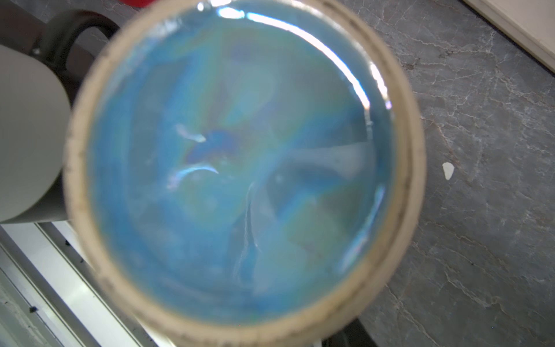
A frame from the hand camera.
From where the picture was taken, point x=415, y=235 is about 5.8 in away.
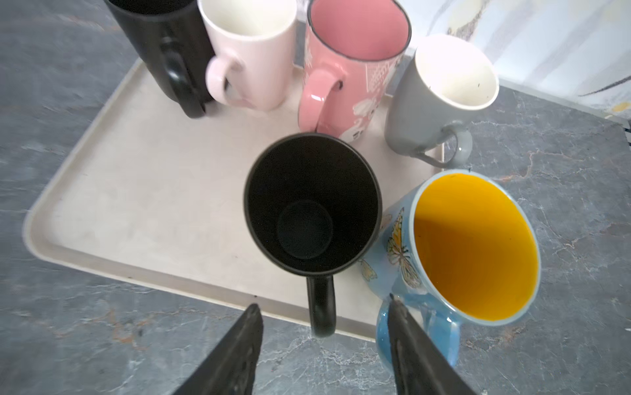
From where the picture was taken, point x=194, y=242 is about 8.4 in away.
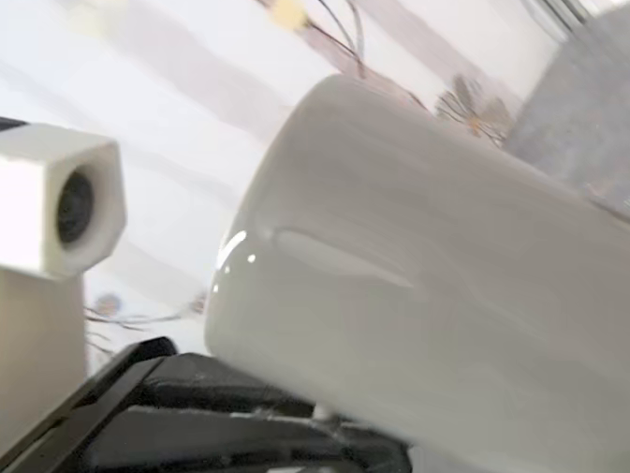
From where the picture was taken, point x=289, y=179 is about 5.9 in away.
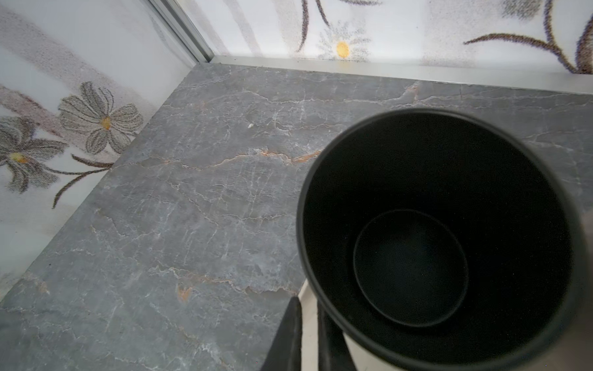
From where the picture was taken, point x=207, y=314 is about 7.7 in away.
